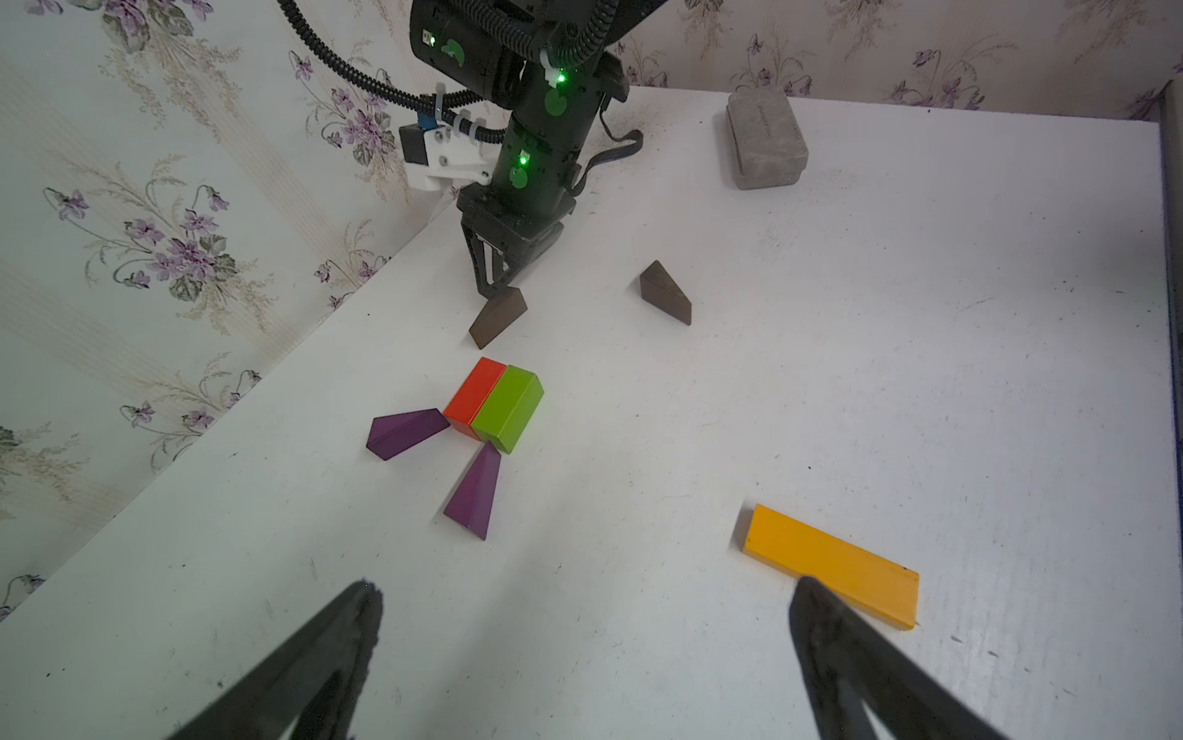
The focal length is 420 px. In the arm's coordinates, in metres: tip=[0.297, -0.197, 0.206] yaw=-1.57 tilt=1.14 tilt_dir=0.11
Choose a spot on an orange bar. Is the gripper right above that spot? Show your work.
Orange bar: at (877, 584)
Going straight down, the gripper lands at: (658, 666)
Gap right in the picture ≈ 0.129 m
Gap up in the picture ≈ 0.034 m
Picture right, in the arm's axes = (cos(yaw), sin(yaw)) = (cos(-1.57), sin(-1.57)) = (0.001, -1.000)
Picture up, in the arm's axes = (-sin(yaw), cos(yaw)) = (1.000, 0.001)
Move = gap right · picture right + gap up · picture up = 0.129 · (0.001, -1.000) + 0.034 · (1.000, 0.001) = (0.034, -0.129) m
Goal = tip + move = (0.297, -0.197) + (0.034, -0.129) = (0.331, -0.326) m
Distance to move = √(0.034² + (-0.129)²) = 0.133 m
Lined up (within 0.02 m)? 0.133 ≥ 0.02, so no
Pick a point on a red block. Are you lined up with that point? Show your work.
Red block: at (462, 412)
Going straight down, the gripper lands at: (658, 666)
Gap right in the picture ≈ -0.140 m
Gap up in the picture ≈ 0.162 m
Picture right, in the arm's axes = (cos(yaw), sin(yaw)) = (cos(-1.57), sin(-1.57)) = (0.001, -1.000)
Picture up, in the arm's axes = (-sin(yaw), cos(yaw)) = (1.000, 0.001)
Move = gap right · picture right + gap up · picture up = -0.140 · (0.001, -1.000) + 0.162 · (1.000, 0.001) = (0.162, 0.140) m
Goal = tip + move = (0.297, -0.197) + (0.162, 0.140) = (0.459, -0.057) m
Distance to move = √(0.162² + 0.140²) = 0.214 m
Lined up (within 0.02 m)? 0.214 ≥ 0.02, so no
